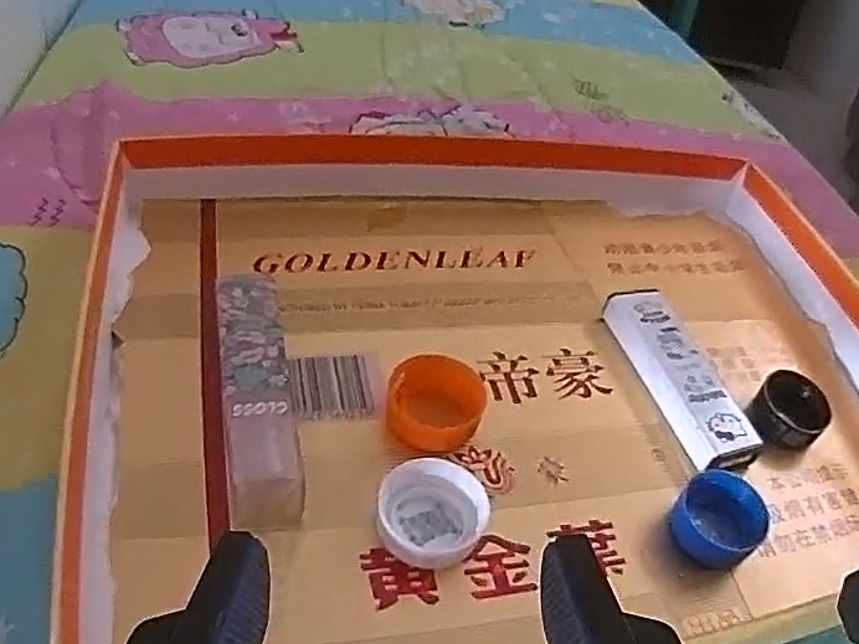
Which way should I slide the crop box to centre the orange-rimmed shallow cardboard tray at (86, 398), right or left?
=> left
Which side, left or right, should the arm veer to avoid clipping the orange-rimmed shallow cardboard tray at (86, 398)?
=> right
